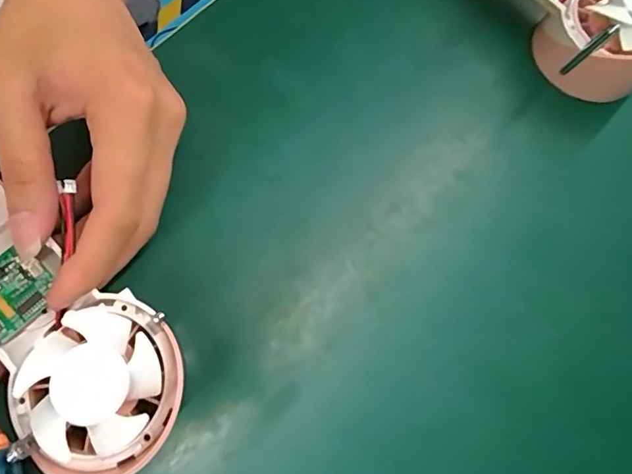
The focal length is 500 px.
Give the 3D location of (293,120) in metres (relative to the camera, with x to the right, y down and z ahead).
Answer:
(-0.012, -0.064, 0.265)

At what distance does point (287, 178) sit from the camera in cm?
25.9

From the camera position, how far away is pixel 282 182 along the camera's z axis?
25.7 cm

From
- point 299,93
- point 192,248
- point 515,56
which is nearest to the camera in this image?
point 192,248

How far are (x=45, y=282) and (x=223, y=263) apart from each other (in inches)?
3.25

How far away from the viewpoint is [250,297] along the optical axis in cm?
24.1

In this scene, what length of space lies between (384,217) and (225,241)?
81 millimetres

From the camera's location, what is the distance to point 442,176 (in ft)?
0.87

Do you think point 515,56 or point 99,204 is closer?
point 99,204

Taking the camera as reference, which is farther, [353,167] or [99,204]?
[353,167]

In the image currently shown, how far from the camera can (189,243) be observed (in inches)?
9.48

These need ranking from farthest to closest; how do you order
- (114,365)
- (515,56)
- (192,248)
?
(515,56) > (192,248) > (114,365)

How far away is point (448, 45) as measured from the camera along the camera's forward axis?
0.988 ft

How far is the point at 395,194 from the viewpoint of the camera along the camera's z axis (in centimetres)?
26.1

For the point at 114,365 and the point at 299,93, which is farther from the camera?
the point at 299,93

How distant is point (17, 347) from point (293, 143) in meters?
0.16

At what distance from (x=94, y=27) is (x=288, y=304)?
15.1 centimetres

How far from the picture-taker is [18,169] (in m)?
0.17

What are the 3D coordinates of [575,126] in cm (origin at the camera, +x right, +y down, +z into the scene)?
(14.1, -6.3, 29.2)

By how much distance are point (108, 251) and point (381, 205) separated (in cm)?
13.9

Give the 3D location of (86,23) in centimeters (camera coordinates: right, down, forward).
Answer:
(-9.4, -8.8, 18.4)

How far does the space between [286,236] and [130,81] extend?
110 mm

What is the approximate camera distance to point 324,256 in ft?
0.82
